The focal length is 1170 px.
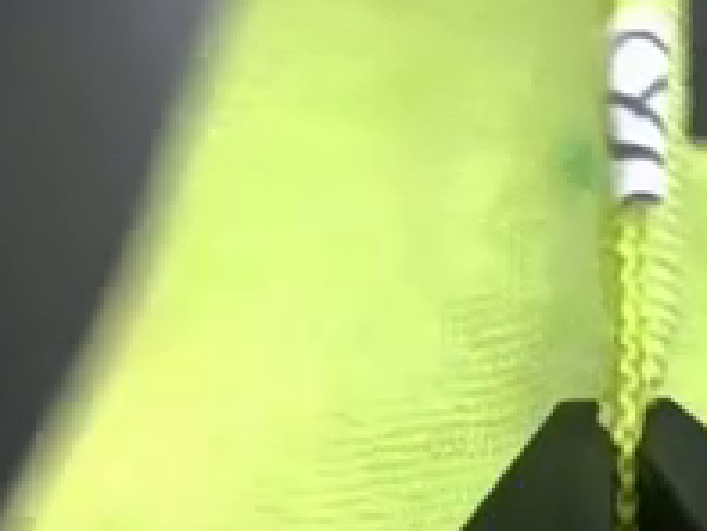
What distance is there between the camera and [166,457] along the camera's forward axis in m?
0.225

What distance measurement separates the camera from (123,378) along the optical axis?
24.1 centimetres

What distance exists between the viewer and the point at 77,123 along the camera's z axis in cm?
29.3

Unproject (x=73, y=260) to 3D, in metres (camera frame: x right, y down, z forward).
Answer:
(-0.060, -0.001, 0.265)

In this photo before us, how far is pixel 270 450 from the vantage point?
22.0 centimetres

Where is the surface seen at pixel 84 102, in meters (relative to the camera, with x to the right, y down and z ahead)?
(-0.066, -0.041, 0.299)

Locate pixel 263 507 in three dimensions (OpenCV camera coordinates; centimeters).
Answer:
(-1.5, 4.3, 21.2)

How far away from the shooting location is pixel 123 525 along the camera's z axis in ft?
0.713

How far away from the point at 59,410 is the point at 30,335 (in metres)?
0.021

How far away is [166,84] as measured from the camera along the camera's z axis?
301mm

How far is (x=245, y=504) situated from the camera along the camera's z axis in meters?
0.213

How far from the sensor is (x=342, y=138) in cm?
26.9

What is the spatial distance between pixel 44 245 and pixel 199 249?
0.036 m

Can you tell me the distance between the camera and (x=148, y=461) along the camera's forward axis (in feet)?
0.741
